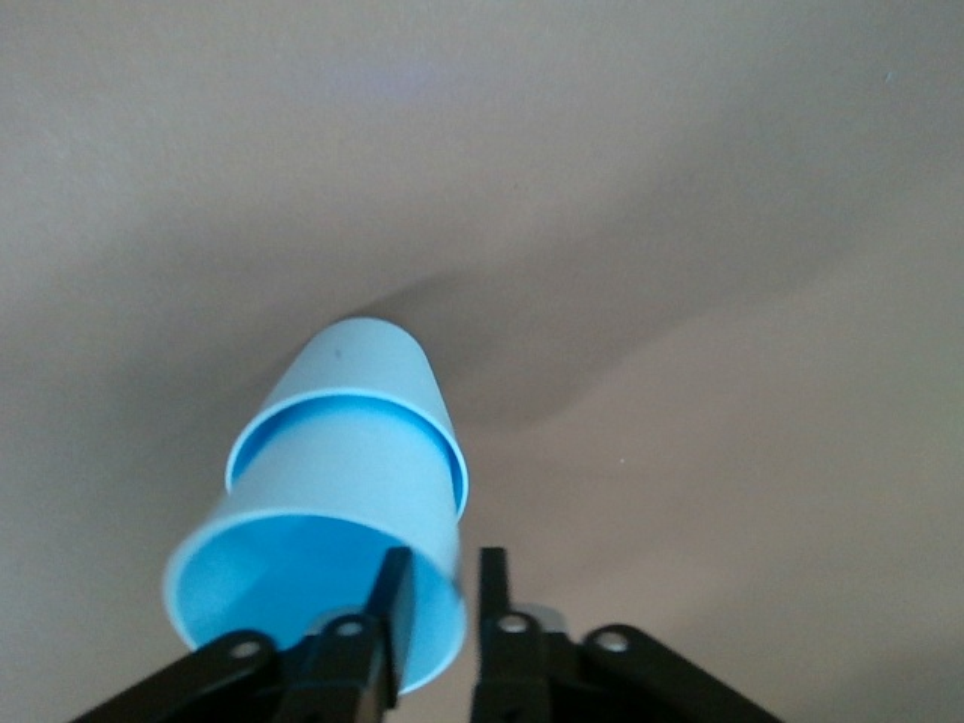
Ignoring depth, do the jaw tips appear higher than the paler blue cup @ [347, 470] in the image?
No.
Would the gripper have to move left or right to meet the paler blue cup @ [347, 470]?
I'd say left.
